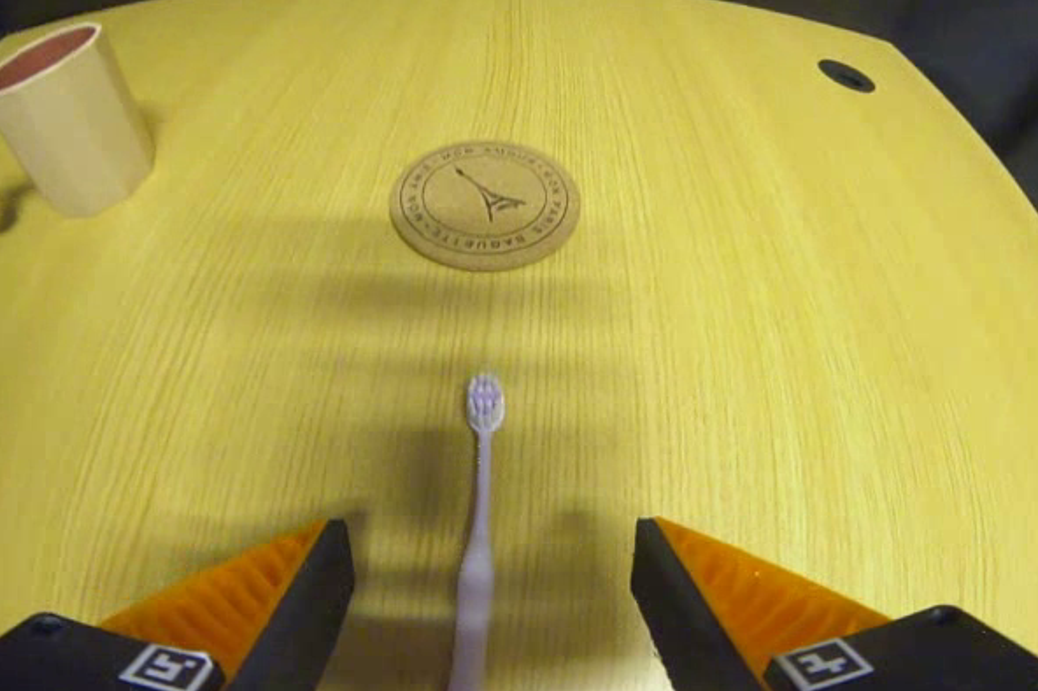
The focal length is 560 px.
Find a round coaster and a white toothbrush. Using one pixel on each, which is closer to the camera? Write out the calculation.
Round coaster: pixel (486, 200), depth ≈ 27.6 cm
White toothbrush: pixel (486, 402), depth ≈ 19.7 cm
Comparison: 19.7 < 27.6
Closer to the camera: white toothbrush
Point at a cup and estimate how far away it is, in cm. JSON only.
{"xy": [65, 116], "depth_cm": 20.5}
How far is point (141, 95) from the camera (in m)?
0.34
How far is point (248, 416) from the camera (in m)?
0.20
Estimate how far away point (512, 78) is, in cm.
35.4
